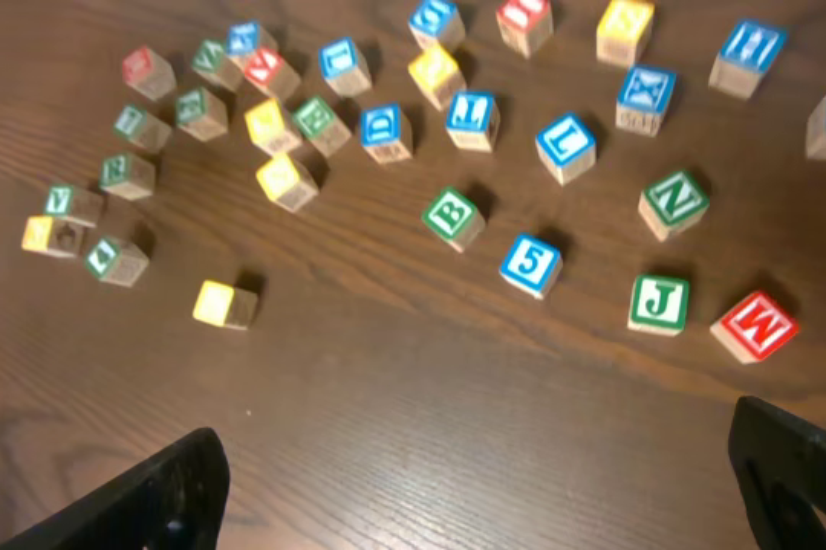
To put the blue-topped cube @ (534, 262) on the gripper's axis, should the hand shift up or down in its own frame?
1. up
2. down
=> 2
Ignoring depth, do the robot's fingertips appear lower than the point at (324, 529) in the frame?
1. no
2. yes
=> 1
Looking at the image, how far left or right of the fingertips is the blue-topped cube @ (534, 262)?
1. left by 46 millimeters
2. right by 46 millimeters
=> 2
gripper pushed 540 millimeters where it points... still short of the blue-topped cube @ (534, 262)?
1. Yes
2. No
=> 2
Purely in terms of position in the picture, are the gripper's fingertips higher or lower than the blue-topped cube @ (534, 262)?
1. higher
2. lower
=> 2
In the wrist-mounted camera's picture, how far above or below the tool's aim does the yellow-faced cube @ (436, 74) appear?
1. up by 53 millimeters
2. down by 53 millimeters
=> 1
